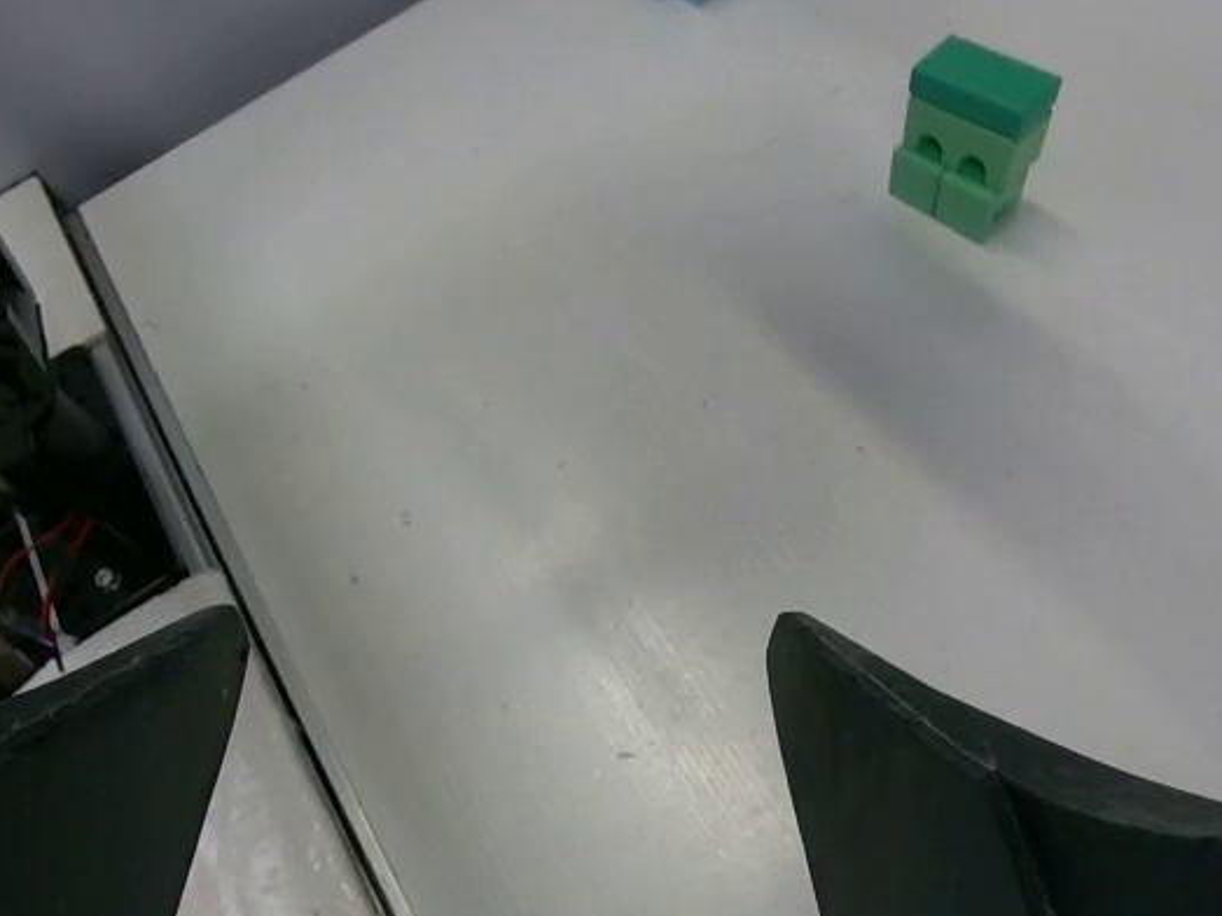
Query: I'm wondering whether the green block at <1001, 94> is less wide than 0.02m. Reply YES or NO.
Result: NO.
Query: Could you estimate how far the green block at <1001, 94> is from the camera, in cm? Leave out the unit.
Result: 41.2
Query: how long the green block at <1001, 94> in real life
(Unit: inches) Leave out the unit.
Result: 2.5
